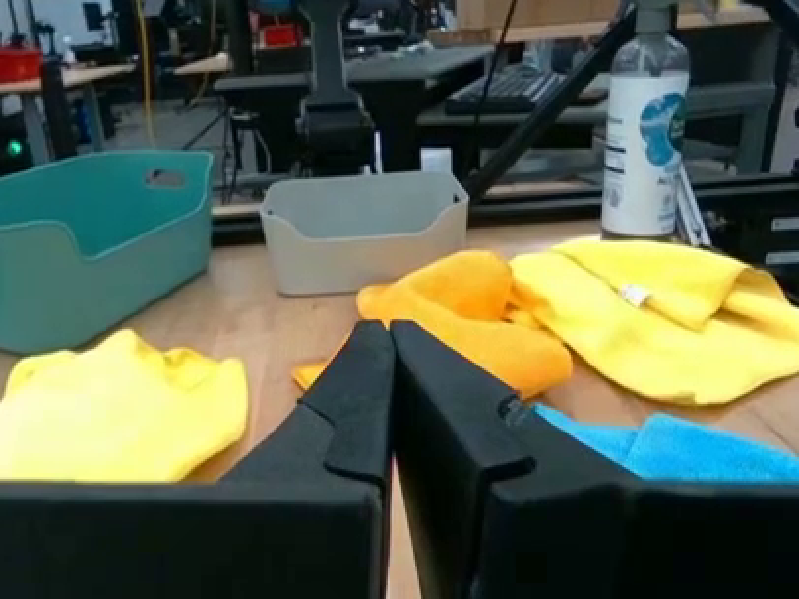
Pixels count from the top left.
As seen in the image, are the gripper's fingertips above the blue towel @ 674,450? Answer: Yes.
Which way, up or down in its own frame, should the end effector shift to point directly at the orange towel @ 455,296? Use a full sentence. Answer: In the tool frame, the vertical direction toward the orange towel @ 455,296 is down.
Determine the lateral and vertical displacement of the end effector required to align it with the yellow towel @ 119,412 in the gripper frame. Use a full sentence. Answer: In the gripper frame, pointing the fingers straight at the yellow towel @ 119,412 calls for a shift of 134 millimetres left and 158 millimetres down.
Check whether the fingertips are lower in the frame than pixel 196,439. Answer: No.
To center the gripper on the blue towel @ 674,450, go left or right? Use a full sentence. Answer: From the hand's current position, the blue towel @ 674,450 is to the right.
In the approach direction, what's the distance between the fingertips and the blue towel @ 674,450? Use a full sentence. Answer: Along the tool axis, the blue towel @ 674,450 sits beyond the tool tip by 178 millimetres.
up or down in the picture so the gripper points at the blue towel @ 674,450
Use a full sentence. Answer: Aiming the end effector at the blue towel @ 674,450 requires, in the camera image, a move down.
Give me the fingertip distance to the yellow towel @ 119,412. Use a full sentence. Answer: The Euclidean distance from the gripper fingertips to the yellow towel @ 119,412 is 299 millimetres.
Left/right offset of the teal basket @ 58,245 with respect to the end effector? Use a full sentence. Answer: Measured left/right from the fingertips, the teal basket sits 223 millimetres left.
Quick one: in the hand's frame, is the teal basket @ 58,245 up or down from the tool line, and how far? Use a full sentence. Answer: The up/down move of the end effector in its own frame that lines it up with the teal basket @ 58,245 is 108 millimetres down.
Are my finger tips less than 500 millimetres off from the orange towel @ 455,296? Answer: yes
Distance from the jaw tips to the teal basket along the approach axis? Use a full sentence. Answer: Along the tool axis, the teal basket sits beyond the tool tip by 365 millimetres.
